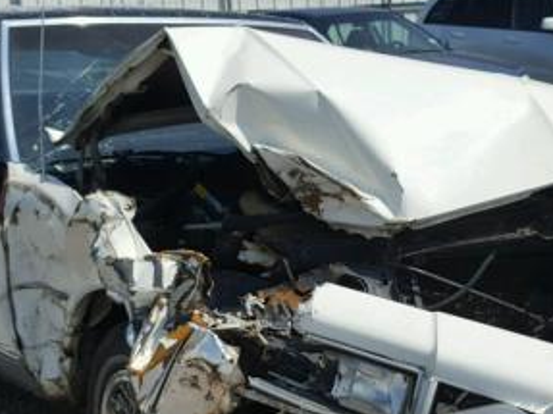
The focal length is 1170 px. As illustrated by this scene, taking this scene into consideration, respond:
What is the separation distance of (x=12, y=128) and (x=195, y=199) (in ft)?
2.38

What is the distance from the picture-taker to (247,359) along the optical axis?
3.31m

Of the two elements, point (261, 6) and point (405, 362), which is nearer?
point (405, 362)

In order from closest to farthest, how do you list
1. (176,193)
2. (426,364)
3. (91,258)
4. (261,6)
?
(426,364)
(91,258)
(176,193)
(261,6)

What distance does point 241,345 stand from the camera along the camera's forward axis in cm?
328

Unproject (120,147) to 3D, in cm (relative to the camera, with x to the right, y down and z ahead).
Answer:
(-61, -23, 461)

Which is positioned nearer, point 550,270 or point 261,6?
point 550,270

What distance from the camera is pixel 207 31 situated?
3.88 m

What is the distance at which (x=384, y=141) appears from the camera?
11.4 ft

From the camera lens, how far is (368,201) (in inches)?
130

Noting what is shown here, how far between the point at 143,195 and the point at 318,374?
1.40 meters

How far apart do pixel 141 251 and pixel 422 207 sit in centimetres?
84

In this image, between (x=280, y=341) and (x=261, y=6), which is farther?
(x=261, y=6)

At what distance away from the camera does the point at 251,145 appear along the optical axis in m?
3.52

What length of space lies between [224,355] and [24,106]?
67.5 inches

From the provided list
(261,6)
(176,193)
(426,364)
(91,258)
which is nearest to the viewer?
(426,364)

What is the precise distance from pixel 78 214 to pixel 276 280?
0.67 metres

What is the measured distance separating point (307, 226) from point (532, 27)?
10.8 meters

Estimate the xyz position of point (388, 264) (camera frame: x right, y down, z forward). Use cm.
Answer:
(35, 18, 363)

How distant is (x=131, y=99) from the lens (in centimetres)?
429

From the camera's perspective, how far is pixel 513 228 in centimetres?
388

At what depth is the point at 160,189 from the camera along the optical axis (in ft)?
14.6

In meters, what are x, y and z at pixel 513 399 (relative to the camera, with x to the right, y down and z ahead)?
(0.60, 0.49, 2.96)
